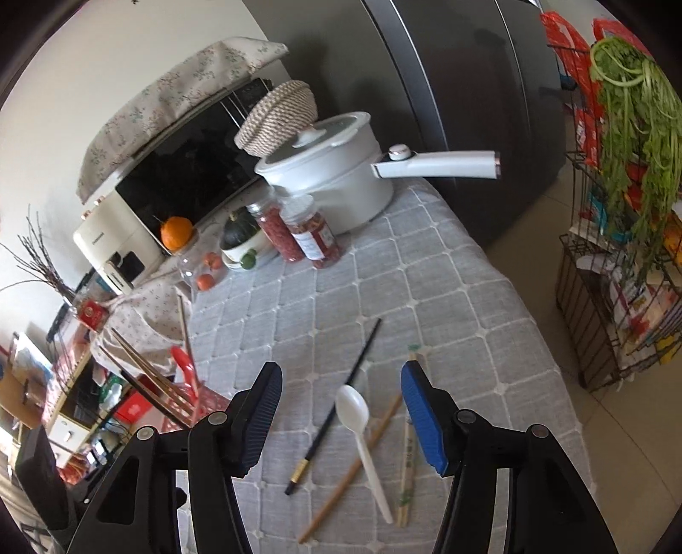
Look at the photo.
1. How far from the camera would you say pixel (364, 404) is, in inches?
10.4
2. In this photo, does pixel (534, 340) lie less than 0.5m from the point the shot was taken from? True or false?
True.
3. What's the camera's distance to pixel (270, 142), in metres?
0.377
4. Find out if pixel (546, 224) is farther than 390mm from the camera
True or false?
True.
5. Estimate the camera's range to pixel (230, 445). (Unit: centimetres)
6.8
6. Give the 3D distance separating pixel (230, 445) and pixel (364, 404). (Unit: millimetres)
216
